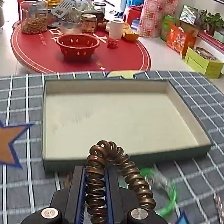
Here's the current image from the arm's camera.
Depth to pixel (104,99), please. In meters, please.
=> 0.459 m
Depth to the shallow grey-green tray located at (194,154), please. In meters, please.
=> 0.356 m
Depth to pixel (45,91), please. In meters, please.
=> 0.434 m
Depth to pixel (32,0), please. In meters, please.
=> 1.001 m
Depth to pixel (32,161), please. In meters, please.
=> 0.309 m
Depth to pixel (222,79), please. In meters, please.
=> 1.972 m
